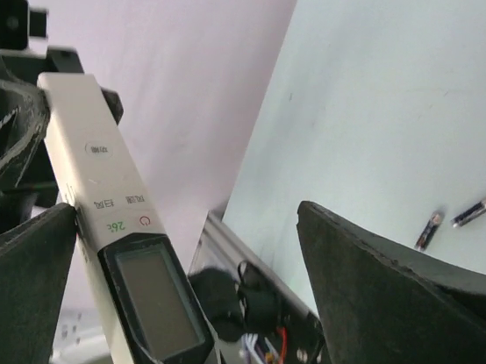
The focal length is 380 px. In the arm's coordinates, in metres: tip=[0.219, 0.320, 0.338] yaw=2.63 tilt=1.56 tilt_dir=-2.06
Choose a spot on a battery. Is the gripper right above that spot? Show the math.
Battery: at (483, 206)
Going straight down, the gripper lands: right of the picture
Error right in the picture ~ -0.032 m
Error up in the picture ~ 0.102 m
Picture right, in the arm's axes = (cos(yaw), sin(yaw)) = (cos(2.63), sin(2.63)) = (-0.872, 0.490)
Picture up, in the arm's axes = (-sin(yaw), cos(yaw)) = (-0.490, -0.872)
Move = error right * picture right + error up * picture up = -0.032 * (-0.872, 0.490) + 0.102 * (-0.490, -0.872) = (-0.022, -0.105) m
New position = tip + move = (0.219, 0.320) + (-0.022, -0.105) = (0.197, 0.215) m
Length of the move = sqrt((-0.022)**2 + (-0.105)**2) = 0.107 m
Lined up (within 0.02 m)? 0.107 >= 0.02, so no
